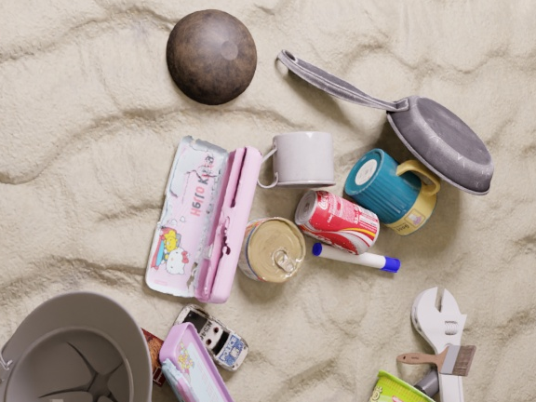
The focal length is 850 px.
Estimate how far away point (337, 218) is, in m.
1.13
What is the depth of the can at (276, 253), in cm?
112.5
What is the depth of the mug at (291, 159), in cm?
111.9
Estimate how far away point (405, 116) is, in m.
1.15
